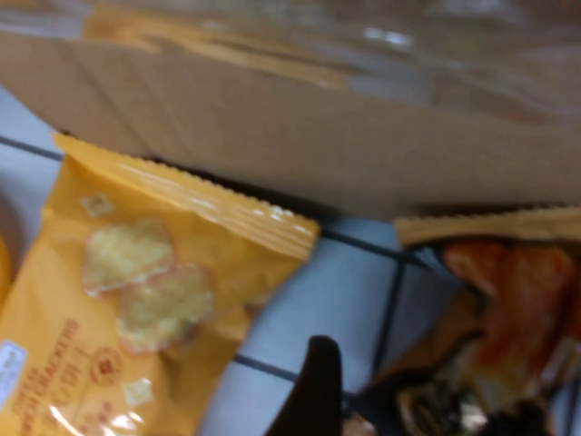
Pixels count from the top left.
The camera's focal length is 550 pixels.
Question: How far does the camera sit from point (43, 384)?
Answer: 0.135 meters

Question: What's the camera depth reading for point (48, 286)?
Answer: 0.141 meters

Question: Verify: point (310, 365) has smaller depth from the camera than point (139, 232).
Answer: Yes

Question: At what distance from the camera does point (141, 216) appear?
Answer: 0.147 meters

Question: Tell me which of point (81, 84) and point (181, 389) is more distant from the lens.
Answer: Point (181, 389)

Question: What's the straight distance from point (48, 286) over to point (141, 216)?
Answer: 0.029 meters

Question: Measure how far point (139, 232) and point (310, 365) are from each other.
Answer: 0.068 meters

